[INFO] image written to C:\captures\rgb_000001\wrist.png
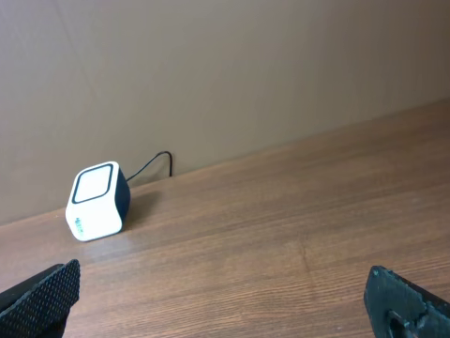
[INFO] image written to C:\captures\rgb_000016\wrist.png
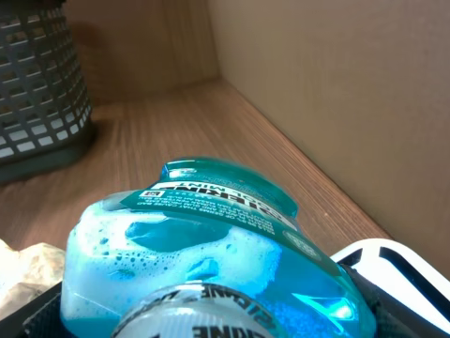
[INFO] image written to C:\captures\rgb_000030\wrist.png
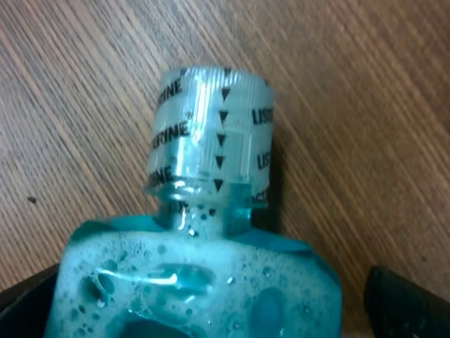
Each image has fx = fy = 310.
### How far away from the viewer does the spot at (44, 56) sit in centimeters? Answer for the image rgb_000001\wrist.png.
54.8 cm

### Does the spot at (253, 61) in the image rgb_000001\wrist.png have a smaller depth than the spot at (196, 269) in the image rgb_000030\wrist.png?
No

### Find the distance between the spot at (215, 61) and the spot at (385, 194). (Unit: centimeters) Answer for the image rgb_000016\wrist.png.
69.0 cm

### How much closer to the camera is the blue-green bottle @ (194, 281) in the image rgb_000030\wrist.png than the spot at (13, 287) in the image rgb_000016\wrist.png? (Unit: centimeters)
20.2 cm

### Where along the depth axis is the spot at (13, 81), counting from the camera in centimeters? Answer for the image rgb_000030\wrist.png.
11.0 cm

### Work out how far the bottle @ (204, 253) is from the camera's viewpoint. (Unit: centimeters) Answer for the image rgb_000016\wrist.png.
6.6 cm

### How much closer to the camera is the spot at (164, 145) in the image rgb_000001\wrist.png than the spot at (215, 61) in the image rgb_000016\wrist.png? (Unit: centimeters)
23.3 cm

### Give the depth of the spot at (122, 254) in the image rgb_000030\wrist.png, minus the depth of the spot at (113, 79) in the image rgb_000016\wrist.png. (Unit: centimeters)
-74.8 cm

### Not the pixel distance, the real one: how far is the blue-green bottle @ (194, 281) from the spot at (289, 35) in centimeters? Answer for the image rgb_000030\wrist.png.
8.5 cm

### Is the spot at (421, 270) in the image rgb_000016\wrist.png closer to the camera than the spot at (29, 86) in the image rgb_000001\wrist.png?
Yes

